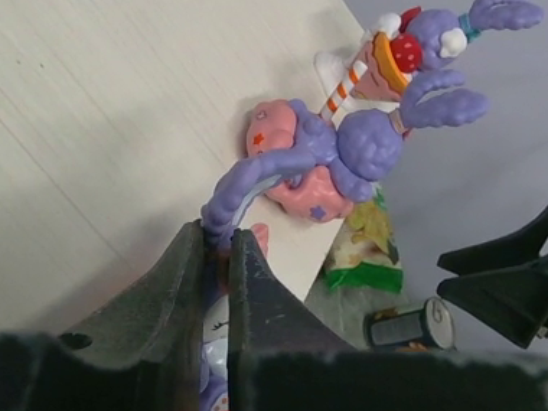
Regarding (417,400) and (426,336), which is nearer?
(417,400)

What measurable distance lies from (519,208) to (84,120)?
2.650 ft

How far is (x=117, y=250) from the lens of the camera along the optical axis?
0.622 feet

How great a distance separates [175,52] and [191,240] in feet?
0.45

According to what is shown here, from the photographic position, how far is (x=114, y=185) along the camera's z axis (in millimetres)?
197

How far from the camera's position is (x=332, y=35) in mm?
351

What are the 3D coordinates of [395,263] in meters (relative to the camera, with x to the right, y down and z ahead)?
(0.178, 0.084, 0.848)

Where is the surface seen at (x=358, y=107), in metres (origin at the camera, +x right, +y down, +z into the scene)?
(0.050, -0.059, 0.340)

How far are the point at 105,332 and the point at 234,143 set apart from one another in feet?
0.58

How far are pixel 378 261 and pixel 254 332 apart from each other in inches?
29.40

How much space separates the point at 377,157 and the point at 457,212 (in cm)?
73.4

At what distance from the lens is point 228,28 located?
27.5 centimetres

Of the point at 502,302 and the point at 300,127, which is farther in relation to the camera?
the point at 502,302

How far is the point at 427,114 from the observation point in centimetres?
22.9

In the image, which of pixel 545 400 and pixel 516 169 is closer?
pixel 545 400

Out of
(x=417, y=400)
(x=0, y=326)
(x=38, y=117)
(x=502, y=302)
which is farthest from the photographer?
(x=502, y=302)

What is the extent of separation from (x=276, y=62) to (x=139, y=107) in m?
0.10

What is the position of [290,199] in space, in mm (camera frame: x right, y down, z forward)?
(7, -3, 243)

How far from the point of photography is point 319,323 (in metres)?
0.09

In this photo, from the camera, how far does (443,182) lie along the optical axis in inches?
36.21

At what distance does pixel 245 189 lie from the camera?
0.444 ft

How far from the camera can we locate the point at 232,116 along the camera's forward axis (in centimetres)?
25.6

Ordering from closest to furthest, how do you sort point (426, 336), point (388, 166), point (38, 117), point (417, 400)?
1. point (417, 400)
2. point (38, 117)
3. point (388, 166)
4. point (426, 336)
